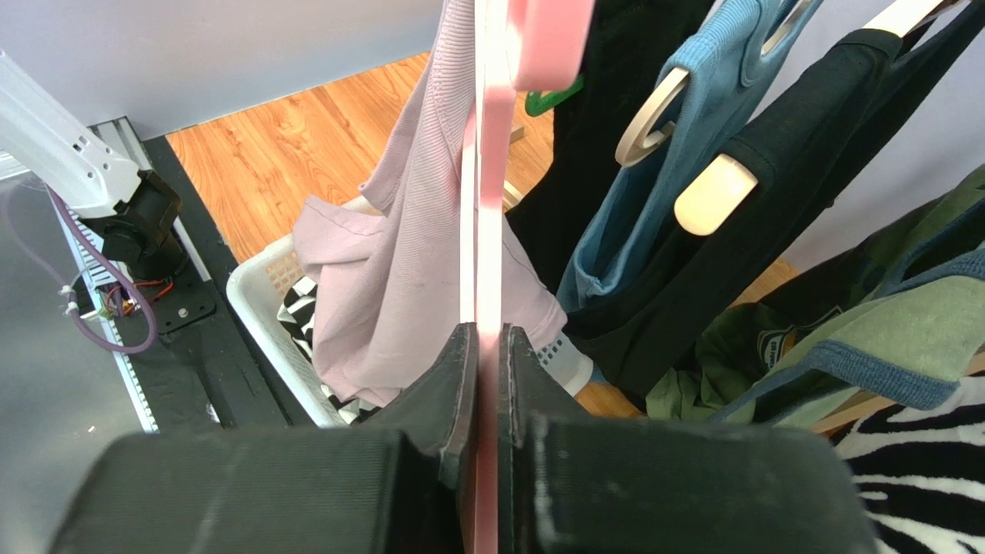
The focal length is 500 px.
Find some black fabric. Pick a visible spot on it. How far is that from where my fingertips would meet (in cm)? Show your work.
Where the fingertips would meet: pixel (484, 332), depth ≈ 14.9 cm
Black fabric: pixel (805, 147), depth ≈ 24.6 cm
Forward = object depth − fingertip depth = 24.6 − 14.9 = 9.7 cm
Right of the fingertips ≈ 16.0 cm
Down from the fingertips ≈ -8.1 cm
Distance = √(forward² + right² + down²) = √(9.7² + 16.0² + (-8.1)²) = 20.4 cm
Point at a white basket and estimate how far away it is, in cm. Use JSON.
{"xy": [265, 275], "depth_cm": 56.3}
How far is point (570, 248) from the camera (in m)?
0.499
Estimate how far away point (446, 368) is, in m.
0.103
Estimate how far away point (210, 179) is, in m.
0.740
